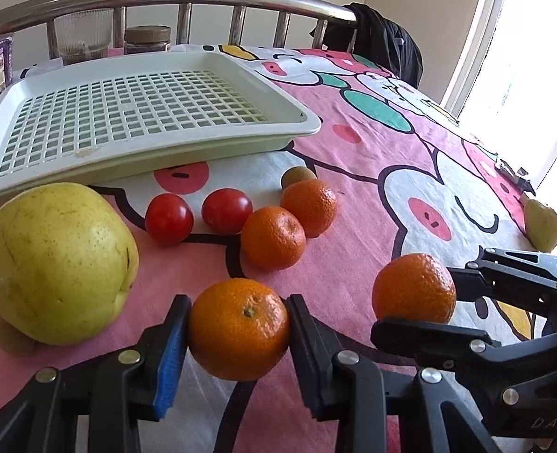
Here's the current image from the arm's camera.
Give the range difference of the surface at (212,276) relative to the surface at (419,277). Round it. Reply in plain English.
In this image, the surface at (212,276) is behind the surface at (419,277) by roughly 4 centimetres.

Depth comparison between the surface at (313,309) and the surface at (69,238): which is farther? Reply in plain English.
Between the surface at (313,309) and the surface at (69,238), the more distant from the lens is the surface at (313,309).

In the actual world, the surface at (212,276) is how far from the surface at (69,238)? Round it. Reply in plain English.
The Euclidean distance from the surface at (212,276) to the surface at (69,238) measures 9 centimetres.

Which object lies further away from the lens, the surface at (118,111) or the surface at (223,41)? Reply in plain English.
In terms of distance to the camera, between the surface at (118,111) and the surface at (223,41) the larger belongs to the surface at (223,41).

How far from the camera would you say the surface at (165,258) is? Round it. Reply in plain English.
The distance between the lens and the surface at (165,258) is 16 centimetres.

